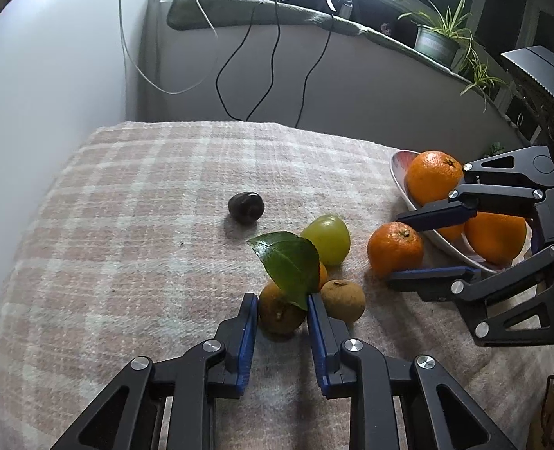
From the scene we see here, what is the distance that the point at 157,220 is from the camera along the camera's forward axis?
0.16m

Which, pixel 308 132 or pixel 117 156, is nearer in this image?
pixel 117 156

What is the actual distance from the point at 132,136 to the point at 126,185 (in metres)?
0.09

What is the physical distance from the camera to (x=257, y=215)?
6.58 inches

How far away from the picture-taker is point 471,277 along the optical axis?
0.309 ft

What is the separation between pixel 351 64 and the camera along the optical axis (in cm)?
45.8

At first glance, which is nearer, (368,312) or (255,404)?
(255,404)

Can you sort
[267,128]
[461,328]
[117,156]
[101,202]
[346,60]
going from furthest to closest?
1. [346,60]
2. [267,128]
3. [117,156]
4. [101,202]
5. [461,328]

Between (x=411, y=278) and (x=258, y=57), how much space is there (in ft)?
1.64

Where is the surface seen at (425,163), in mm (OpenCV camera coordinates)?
(143, -62, 198)

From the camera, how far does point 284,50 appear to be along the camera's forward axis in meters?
0.41

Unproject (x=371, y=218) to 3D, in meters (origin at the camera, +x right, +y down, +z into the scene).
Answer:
(0.082, -0.007, 0.200)

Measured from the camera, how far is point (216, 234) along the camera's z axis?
15.7cm

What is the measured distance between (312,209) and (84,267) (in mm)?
175

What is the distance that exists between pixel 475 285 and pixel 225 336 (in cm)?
11.9

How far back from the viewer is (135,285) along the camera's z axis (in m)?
0.12

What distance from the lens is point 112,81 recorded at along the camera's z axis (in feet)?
0.90

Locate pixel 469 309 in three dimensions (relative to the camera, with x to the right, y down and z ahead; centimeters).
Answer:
(9.5, 4.0, 8.5)

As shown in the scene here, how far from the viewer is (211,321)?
0.12m

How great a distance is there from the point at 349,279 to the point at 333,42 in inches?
20.53

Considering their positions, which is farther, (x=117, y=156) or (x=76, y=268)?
(x=117, y=156)

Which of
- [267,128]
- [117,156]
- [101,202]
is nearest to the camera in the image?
[101,202]

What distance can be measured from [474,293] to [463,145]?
89.8 centimetres
